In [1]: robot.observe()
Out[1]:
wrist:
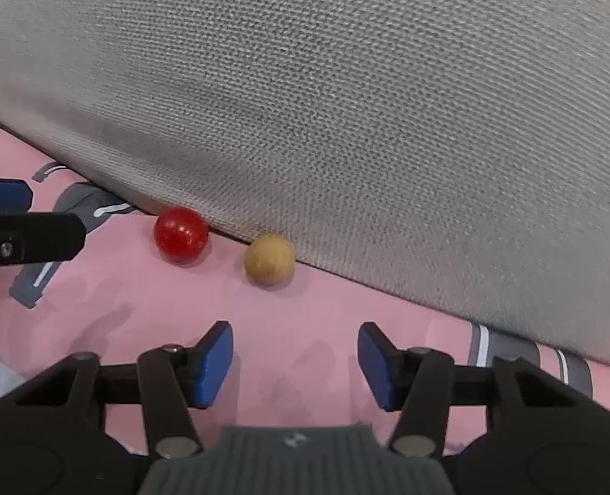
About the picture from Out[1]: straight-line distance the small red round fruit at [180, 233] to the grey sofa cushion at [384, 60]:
12.8 cm
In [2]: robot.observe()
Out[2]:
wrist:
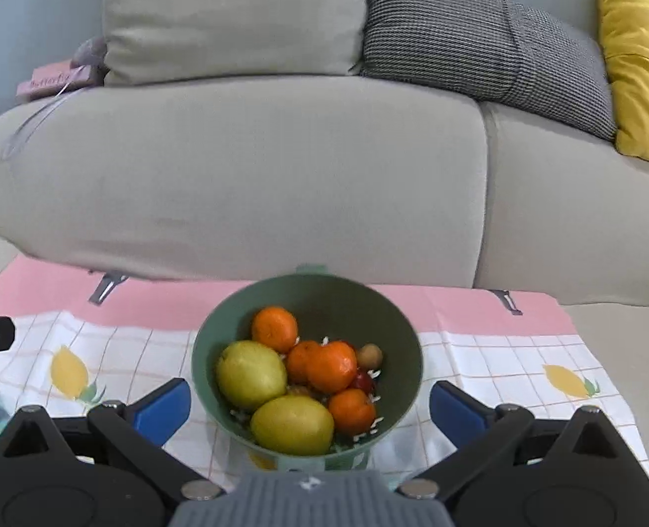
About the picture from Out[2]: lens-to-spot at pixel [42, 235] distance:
50.1 cm
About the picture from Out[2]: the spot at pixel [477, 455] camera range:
6.5 cm
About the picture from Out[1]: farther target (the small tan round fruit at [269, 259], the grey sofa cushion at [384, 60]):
the small tan round fruit
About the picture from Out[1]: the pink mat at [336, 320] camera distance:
19.9 cm
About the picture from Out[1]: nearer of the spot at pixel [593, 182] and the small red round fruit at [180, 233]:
the spot at pixel [593, 182]
